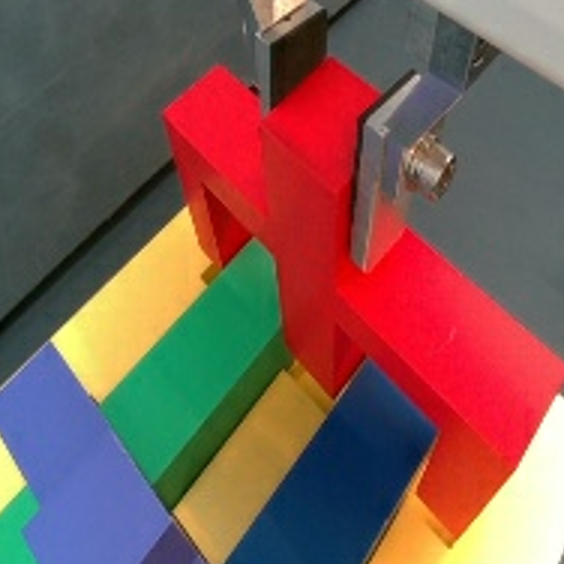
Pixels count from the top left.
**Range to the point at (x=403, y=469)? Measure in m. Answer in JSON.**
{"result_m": 0.18}

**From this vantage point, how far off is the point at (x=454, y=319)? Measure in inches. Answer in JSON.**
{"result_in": 6}

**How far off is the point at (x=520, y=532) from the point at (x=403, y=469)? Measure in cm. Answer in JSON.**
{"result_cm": 6}

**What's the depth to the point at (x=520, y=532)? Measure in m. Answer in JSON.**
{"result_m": 0.19}

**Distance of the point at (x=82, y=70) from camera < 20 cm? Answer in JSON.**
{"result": false}

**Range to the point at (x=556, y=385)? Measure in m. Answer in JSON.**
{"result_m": 0.13}

